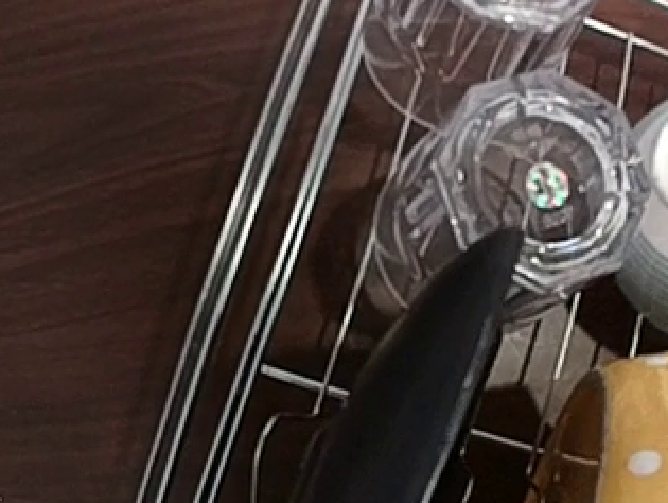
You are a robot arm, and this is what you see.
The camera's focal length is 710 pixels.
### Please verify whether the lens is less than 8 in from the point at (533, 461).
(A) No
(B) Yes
A

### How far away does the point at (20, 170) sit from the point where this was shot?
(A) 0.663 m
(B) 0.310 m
B

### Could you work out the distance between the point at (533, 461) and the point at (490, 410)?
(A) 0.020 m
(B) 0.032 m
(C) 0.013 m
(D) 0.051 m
B

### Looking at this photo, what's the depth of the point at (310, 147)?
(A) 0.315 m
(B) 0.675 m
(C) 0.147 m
A

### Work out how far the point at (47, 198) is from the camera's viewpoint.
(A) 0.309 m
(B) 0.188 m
A

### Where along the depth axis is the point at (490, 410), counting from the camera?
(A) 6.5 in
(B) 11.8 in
B

